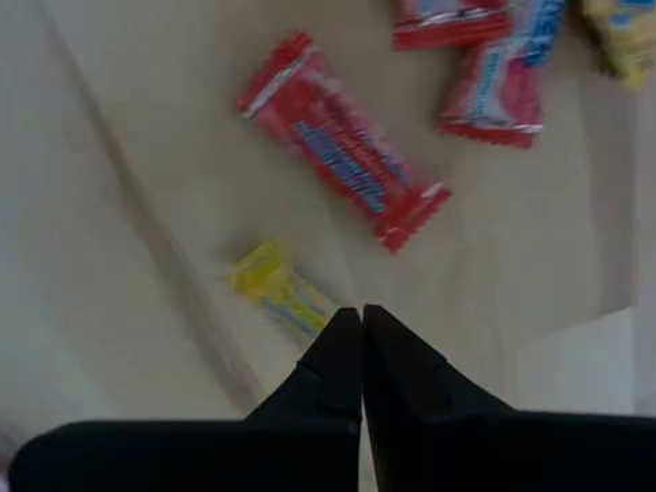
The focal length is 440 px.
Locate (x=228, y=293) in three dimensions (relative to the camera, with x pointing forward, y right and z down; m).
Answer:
(0.136, -0.031, 0.015)

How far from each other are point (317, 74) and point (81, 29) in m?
0.06

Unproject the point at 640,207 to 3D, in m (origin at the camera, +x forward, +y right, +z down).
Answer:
(0.146, 0.099, -0.012)

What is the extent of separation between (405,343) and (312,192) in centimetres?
5.8

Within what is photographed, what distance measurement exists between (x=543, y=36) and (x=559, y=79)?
20mm

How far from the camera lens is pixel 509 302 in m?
0.15

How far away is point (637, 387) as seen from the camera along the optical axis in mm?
183

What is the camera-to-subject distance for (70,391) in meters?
0.14

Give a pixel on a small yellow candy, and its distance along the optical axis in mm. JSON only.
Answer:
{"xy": [280, 290], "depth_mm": 139}

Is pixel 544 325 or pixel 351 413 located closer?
pixel 351 413

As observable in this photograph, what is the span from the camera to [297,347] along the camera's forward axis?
0.489 feet

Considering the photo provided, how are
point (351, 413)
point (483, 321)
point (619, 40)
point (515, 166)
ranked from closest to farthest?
point (351, 413)
point (619, 40)
point (515, 166)
point (483, 321)

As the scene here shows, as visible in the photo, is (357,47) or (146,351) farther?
(146,351)

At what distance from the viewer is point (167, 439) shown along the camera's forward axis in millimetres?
35

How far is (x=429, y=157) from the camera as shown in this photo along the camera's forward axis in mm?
128

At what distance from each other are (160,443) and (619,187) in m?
0.15

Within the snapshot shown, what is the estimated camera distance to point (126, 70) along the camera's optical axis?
10.6 centimetres

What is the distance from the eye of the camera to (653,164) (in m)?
0.14
